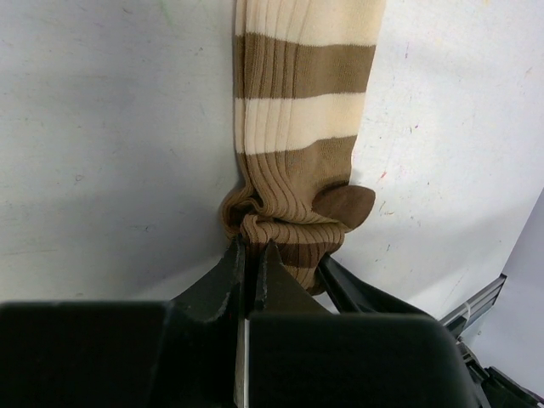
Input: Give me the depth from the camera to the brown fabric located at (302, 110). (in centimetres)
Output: 15.0 cm
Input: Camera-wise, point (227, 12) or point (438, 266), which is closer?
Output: point (227, 12)
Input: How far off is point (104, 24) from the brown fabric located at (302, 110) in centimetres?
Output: 8.3 cm
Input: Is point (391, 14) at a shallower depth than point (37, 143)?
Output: no
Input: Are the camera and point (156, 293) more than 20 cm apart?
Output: no
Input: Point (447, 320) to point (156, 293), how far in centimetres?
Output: 50.0 cm
